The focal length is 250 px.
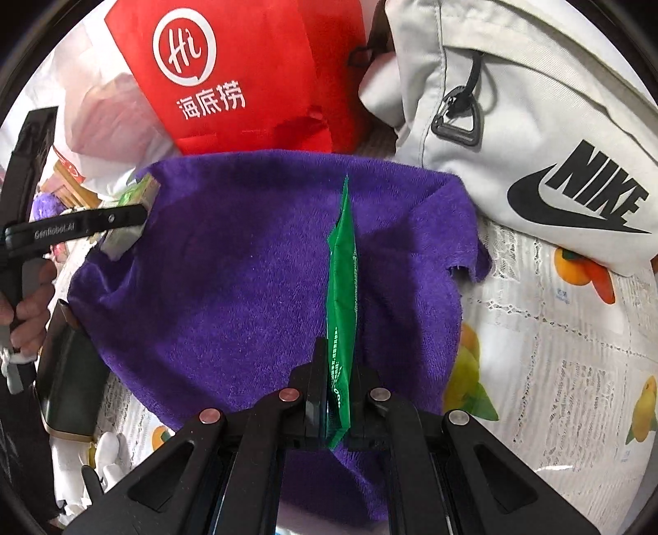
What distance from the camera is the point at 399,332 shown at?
0.123 meters

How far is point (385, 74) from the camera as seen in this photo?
0.462ft

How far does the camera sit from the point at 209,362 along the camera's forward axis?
150 mm

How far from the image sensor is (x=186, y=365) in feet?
0.496

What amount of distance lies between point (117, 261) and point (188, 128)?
6.59 inches

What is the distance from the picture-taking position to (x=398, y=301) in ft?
0.433

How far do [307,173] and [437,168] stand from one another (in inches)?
3.95

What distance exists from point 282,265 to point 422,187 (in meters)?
0.110

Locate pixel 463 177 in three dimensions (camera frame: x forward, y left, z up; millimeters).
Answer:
(146, -88, 69)

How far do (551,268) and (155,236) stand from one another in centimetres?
37.2

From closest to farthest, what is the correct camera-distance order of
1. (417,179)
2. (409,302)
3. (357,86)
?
1. (409,302)
2. (417,179)
3. (357,86)

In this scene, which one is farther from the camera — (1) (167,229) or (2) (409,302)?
(1) (167,229)

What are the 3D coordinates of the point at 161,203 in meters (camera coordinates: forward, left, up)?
(0.240, 0.205, 0.091)

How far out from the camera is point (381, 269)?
0.484 feet

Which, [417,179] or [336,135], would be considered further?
[336,135]

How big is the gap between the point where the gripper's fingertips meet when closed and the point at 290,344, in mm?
33

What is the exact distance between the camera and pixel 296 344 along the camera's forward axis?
0.479ft

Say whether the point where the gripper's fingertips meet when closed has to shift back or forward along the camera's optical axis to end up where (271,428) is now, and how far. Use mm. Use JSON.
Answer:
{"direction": "back", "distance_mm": 68}

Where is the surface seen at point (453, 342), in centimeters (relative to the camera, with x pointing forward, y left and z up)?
(10.7, -5.6, -2.9)

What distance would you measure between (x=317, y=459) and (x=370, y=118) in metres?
0.292

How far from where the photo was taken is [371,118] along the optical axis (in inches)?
8.99

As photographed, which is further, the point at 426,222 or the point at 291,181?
the point at 291,181

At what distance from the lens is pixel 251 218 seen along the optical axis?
0.204 metres

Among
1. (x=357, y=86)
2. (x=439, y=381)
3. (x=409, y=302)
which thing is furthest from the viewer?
(x=357, y=86)

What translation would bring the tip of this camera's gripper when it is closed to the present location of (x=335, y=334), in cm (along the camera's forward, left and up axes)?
(-4.0, 0.1, 1.7)

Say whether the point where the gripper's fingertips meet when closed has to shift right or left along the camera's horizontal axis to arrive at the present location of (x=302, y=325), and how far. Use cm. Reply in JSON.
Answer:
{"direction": "left", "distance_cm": 2.0}

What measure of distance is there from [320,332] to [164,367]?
12.5cm
